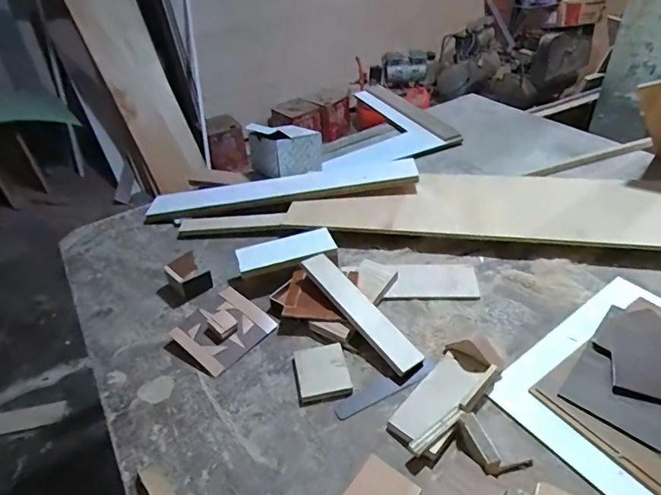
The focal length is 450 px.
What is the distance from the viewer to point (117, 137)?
7.264 feet

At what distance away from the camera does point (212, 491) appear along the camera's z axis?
1.711ft

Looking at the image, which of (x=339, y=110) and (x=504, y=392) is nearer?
(x=504, y=392)

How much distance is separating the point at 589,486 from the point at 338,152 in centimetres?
86.1

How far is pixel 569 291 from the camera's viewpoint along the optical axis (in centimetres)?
72.5

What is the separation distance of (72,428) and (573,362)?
4.992 ft

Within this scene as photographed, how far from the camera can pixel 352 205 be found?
88.9 cm

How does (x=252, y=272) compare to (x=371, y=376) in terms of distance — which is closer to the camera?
(x=371, y=376)

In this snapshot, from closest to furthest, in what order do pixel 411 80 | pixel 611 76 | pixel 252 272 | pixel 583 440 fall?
1. pixel 583 440
2. pixel 252 272
3. pixel 611 76
4. pixel 411 80

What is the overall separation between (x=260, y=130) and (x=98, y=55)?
4.352 feet

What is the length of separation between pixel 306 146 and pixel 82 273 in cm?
50.9

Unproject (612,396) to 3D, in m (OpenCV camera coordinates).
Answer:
(0.351, 0.185, 0.563)

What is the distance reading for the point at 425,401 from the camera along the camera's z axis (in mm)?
579

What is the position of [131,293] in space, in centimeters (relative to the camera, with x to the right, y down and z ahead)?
(-35.2, 8.1, 80.1)

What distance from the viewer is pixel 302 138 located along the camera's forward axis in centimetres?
97.3

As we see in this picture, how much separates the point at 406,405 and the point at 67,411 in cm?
150.5

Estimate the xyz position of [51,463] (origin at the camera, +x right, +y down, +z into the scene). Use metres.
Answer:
(-0.867, 0.671, 1.408)

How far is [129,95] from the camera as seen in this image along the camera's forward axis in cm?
204.0

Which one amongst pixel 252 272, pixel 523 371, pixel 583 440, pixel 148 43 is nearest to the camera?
pixel 583 440

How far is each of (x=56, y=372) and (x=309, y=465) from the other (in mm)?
1527

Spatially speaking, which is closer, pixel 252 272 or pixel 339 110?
pixel 252 272

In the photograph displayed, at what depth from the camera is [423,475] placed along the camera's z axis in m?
0.517

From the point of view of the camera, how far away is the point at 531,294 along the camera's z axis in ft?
2.383
